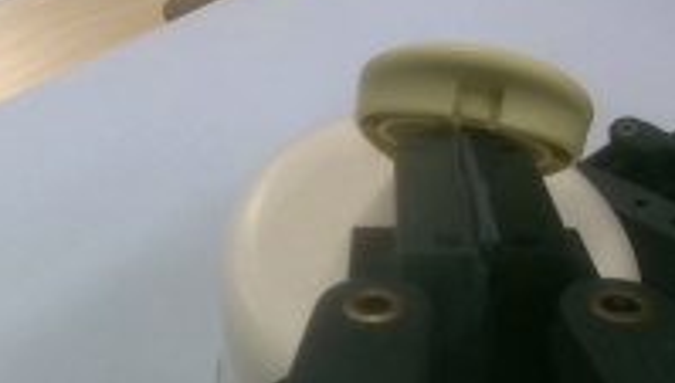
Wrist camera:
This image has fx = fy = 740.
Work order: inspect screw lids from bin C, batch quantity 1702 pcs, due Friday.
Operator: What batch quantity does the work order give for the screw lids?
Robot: The work order gives a batch quantity of 1702 pcs.
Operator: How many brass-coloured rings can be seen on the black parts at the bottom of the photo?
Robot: There are two brass-coloured rings at the bottom.
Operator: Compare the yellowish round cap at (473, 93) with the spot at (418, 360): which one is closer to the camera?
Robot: the spot at (418, 360)
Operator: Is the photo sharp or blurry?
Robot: The photo is rather blurry, with soft edges and little fine detail.
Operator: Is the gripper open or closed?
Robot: Closed around the yellowish cap
